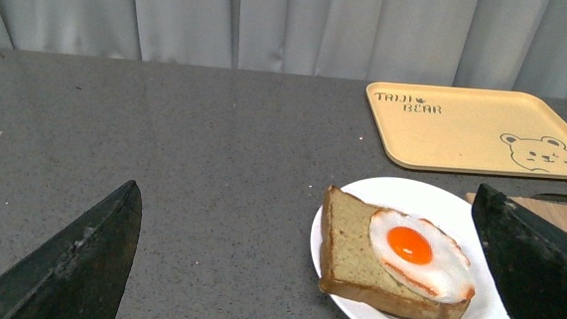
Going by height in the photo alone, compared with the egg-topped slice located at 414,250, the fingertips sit higher.
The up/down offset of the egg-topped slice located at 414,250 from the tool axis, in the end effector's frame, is 22 cm down.
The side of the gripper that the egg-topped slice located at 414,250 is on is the right.
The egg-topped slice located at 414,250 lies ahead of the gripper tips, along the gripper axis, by 18 cm.
